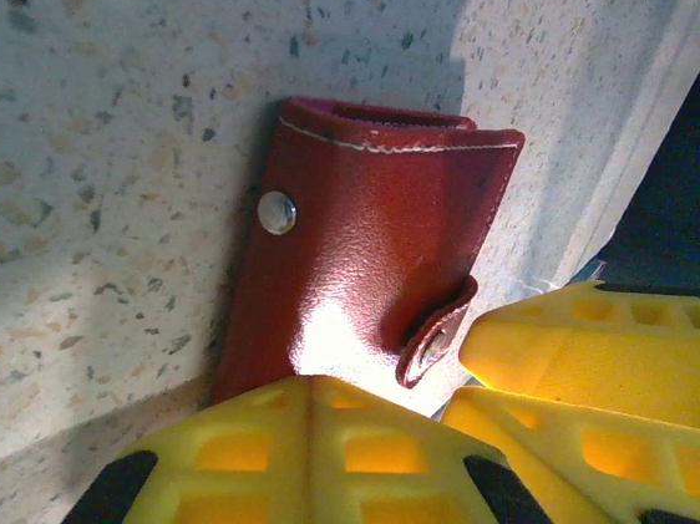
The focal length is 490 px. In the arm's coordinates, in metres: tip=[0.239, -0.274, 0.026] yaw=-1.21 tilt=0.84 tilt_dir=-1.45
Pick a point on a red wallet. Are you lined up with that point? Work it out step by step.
Red wallet: at (380, 197)
Going straight down, the gripper lands at: (250, 354)
Gap right in the picture ≈ 0.016 m
Gap up in the picture ≈ 0.040 m
Picture right, in the arm's axes = (cos(yaw), sin(yaw)) = (cos(-1.21), sin(-1.21)) = (0.353, -0.936)
Picture up, in the arm's axes = (-sin(yaw), cos(yaw)) = (0.936, 0.353)
Move = gap right * picture right + gap up * picture up = 0.016 * (0.353, -0.936) + 0.040 * (0.936, 0.353) = (0.043, -0.001) m
New position = tip + move = (0.239, -0.274) + (0.043, -0.001) = (0.282, -0.275) m
Length of the move = sqrt(0.043^2 + (-0.001)^2) = 0.043 m
Lined up (within 0.02 m)? 0.043 >= 0.02, so no
